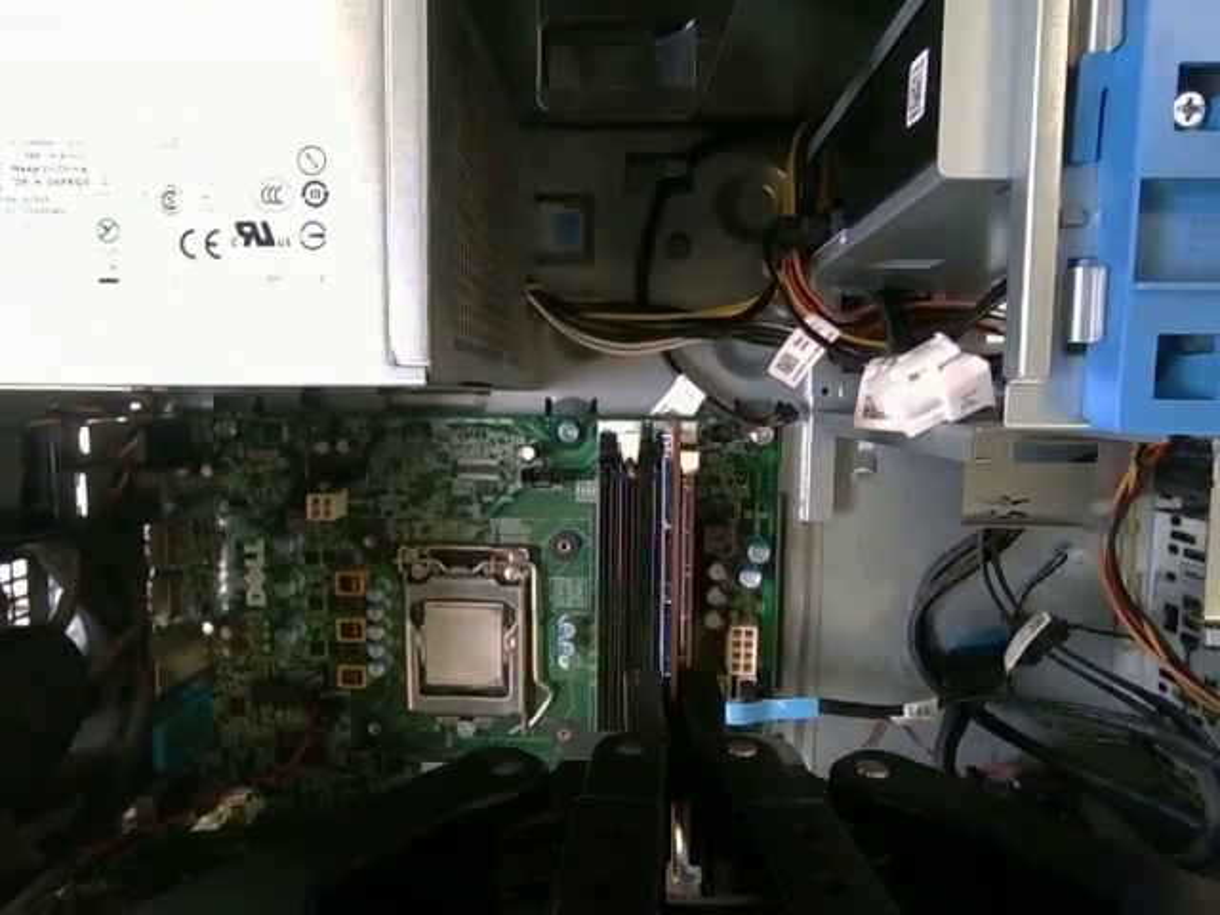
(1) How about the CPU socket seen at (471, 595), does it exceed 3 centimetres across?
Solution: yes
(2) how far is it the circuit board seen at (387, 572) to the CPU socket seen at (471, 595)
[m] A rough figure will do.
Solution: about 0.03 metres
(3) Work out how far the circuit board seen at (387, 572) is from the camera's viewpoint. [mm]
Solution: about 290 millimetres
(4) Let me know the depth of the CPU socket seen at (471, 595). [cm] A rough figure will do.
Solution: about 29 centimetres
